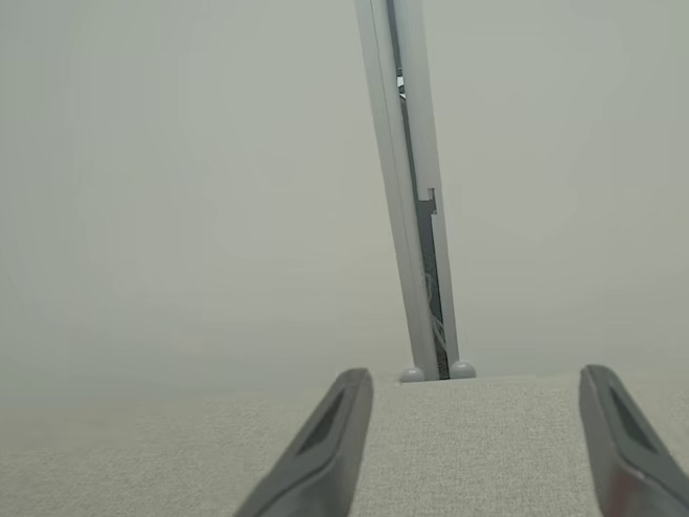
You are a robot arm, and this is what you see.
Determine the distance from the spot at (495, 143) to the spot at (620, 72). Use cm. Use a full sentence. Going straight from the spot at (495, 143) to the spot at (620, 72) covers 17.2 centimetres.
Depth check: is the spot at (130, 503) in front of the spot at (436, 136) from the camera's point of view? yes
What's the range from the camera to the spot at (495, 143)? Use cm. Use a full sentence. Looking through the camera, the spot at (495, 143) is about 66.5 centimetres away.
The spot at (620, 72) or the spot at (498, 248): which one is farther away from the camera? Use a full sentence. Of the pair the spot at (620, 72) and the spot at (498, 248), the one farther out is the spot at (498, 248).
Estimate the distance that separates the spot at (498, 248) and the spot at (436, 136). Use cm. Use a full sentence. Going straight from the spot at (498, 248) to the spot at (436, 136) covers 16.7 centimetres.
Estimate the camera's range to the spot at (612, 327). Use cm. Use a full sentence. The estimated depth of the spot at (612, 327) from the camera is 67.9 centimetres.
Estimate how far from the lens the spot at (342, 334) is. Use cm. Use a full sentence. Seen from the camera, the spot at (342, 334) lies at a depth of 77.8 centimetres.
